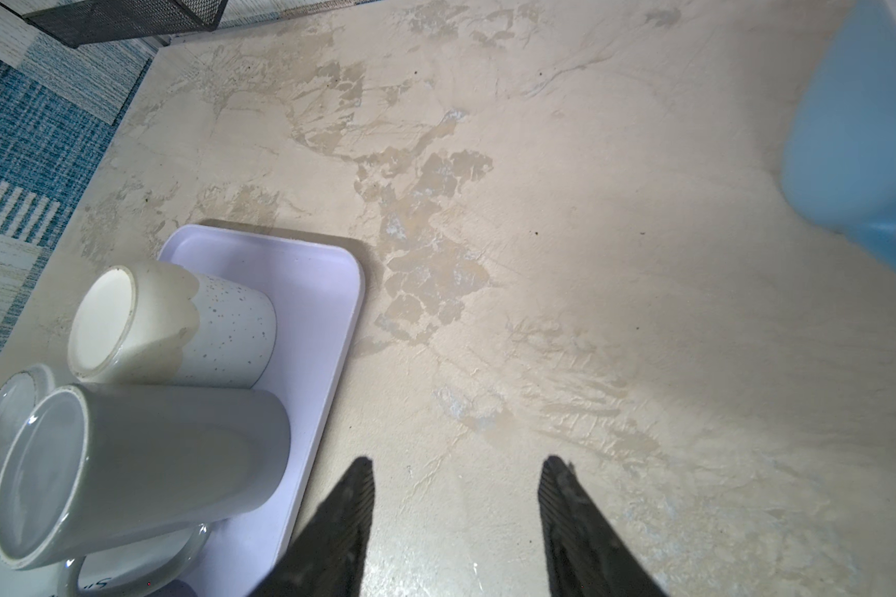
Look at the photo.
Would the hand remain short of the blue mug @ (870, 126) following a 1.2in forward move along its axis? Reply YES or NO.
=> YES
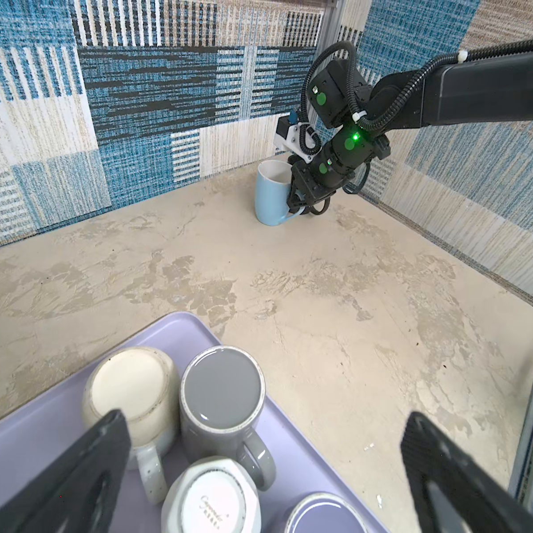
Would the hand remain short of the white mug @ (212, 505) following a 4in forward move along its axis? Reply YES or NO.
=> NO
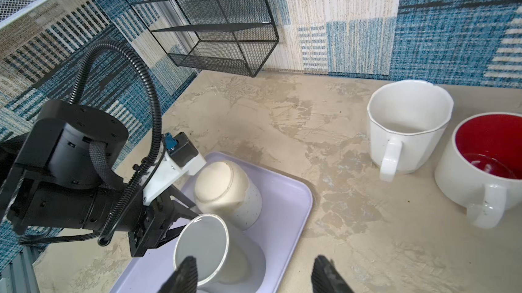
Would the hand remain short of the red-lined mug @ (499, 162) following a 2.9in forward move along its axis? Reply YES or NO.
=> YES
